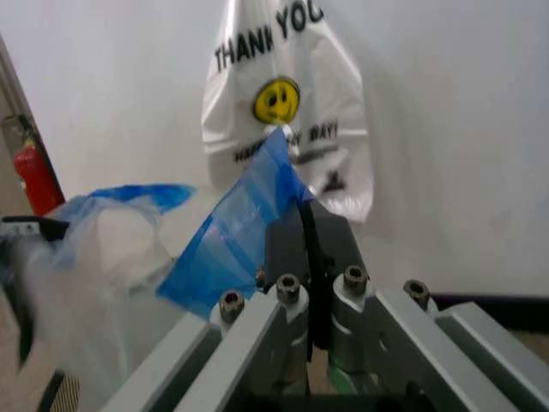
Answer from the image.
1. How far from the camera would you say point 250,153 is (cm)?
52.5
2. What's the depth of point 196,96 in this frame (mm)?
580
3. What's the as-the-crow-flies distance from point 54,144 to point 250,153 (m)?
0.675
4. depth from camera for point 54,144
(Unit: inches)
32.2
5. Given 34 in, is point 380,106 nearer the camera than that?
Yes
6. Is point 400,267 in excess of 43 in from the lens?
No
